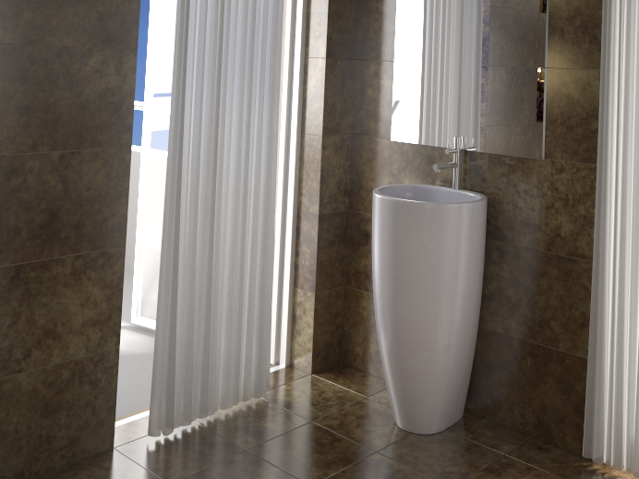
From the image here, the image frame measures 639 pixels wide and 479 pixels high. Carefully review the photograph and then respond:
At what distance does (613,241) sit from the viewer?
2962 millimetres

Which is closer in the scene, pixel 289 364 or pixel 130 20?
pixel 130 20

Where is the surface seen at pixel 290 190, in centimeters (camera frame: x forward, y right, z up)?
(383, -14, 23)

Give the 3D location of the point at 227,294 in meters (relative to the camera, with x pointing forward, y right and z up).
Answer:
(3.41, -0.37, -0.21)

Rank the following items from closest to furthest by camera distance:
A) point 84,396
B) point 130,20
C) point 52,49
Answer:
point 52,49 → point 130,20 → point 84,396

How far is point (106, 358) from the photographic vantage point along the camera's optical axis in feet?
10.2

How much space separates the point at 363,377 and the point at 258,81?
4.74ft

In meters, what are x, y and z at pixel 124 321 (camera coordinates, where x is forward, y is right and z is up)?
(4.62, -1.04, -0.41)

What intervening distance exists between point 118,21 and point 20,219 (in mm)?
739

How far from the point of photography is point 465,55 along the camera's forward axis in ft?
10.8

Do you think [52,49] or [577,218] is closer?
[52,49]

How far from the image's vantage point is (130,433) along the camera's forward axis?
3328 mm

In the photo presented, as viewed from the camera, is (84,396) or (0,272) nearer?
(0,272)

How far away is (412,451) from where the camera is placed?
3245 millimetres

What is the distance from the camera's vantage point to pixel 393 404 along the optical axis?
340 centimetres

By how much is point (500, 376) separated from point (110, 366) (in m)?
1.51

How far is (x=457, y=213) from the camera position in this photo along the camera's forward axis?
10.1 feet

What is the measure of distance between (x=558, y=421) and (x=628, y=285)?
62 centimetres

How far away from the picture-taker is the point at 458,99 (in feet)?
11.0

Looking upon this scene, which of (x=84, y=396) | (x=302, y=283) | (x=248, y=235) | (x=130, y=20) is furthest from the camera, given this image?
(x=302, y=283)

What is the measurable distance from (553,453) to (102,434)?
164 centimetres

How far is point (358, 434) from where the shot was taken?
3367mm

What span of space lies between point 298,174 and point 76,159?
123cm
